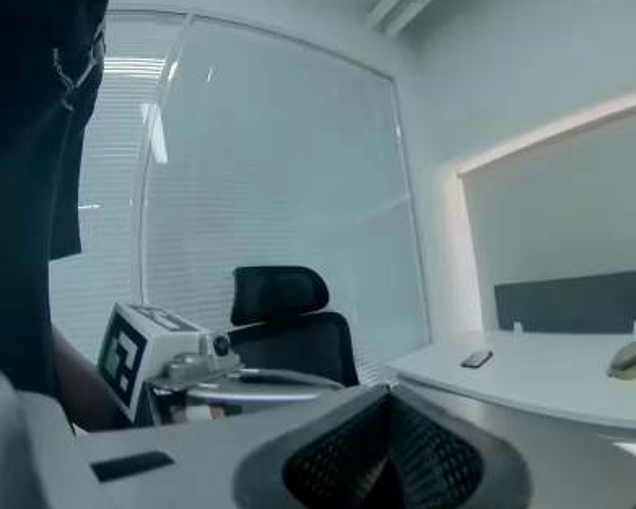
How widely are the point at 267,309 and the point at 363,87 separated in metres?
1.284

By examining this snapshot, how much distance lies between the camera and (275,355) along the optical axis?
803 millimetres

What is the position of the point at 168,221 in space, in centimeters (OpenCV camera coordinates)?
(-50.8, -10.8, 82.1)

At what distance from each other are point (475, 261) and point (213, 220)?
135.6cm

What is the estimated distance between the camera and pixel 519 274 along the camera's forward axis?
99.4 centimetres

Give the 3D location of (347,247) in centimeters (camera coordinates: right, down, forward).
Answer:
(12.4, -2.8, 106.0)

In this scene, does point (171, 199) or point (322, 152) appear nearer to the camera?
point (171, 199)

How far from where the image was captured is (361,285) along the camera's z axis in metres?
1.054

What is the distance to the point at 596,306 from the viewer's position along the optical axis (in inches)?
21.34

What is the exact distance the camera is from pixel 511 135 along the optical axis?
914 millimetres

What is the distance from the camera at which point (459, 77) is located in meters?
1.181

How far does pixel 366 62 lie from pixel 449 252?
1280 mm

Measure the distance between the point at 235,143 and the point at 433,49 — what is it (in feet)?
5.188

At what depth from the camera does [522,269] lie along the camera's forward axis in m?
0.976

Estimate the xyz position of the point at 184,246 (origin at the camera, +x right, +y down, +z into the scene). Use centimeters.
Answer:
(-44.9, -2.8, 82.9)

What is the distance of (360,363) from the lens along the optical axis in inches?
38.54

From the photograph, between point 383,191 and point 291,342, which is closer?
point 291,342

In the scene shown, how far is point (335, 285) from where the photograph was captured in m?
1.009

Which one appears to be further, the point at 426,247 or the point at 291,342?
the point at 426,247

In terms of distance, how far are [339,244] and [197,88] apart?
88.9 centimetres

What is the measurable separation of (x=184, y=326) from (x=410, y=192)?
1.262 metres
